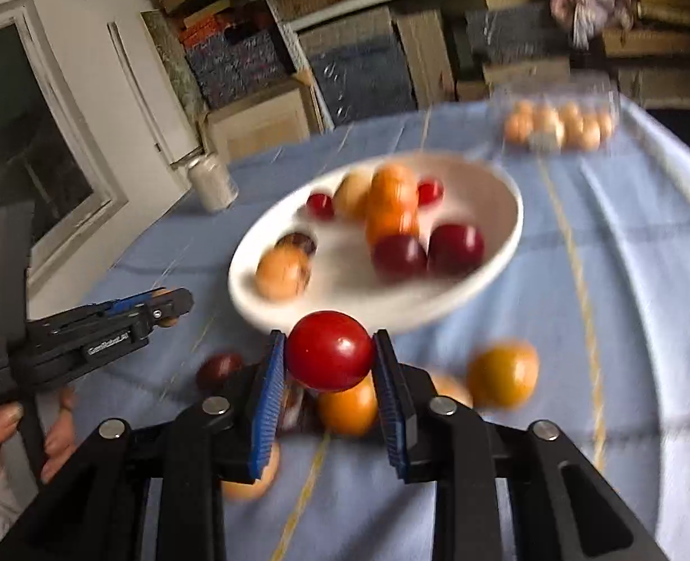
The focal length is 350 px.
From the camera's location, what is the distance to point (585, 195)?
0.873ft

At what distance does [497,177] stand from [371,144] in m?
0.30

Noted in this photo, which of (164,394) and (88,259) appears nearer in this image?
(164,394)

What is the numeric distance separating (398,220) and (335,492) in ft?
0.64

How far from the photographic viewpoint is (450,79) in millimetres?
1139

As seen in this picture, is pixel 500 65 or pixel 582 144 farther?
pixel 500 65

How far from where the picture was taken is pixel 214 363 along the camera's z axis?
0.731ft

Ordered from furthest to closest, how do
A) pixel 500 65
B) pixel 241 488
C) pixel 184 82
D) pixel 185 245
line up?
pixel 184 82 > pixel 500 65 > pixel 185 245 > pixel 241 488

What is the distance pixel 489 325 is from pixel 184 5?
189.9 cm

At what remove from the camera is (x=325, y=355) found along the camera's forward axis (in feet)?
0.38

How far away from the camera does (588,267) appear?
8.28 inches

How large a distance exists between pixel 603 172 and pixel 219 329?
0.42 metres

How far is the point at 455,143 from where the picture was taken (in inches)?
17.09

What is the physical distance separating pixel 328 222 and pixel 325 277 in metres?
0.09

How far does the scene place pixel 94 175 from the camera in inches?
46.03

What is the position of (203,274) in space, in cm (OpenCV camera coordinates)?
(-17.1, -0.6, 39.3)

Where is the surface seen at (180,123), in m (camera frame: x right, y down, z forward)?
(-0.816, -0.768, 1.446)

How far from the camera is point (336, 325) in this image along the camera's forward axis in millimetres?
121

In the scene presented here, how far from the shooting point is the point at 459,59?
1.12m

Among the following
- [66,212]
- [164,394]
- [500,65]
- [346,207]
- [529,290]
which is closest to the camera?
[529,290]

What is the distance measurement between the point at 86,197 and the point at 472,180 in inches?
60.68

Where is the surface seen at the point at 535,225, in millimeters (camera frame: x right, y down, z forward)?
(166, -45, 264)

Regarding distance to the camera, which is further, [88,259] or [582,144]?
[88,259]
